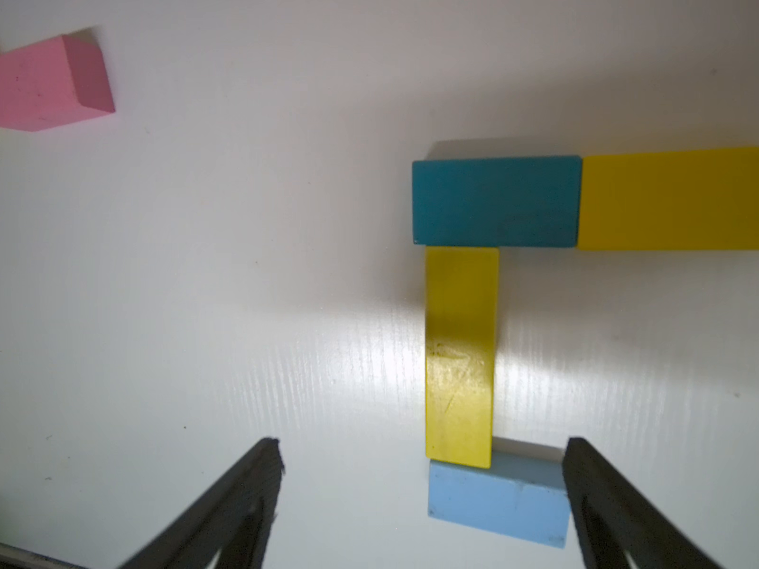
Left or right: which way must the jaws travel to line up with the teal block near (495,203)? right
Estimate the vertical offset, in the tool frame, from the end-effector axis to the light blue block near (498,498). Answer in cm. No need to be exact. down: 5 cm
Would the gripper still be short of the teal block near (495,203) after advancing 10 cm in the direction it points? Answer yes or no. no
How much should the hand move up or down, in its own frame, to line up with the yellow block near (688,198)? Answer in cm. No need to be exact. up: 6 cm
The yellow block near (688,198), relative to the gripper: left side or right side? right
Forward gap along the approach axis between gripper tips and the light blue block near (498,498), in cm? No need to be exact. ~2 cm
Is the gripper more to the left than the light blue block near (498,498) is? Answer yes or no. yes
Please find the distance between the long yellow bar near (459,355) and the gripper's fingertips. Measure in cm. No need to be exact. ~5 cm
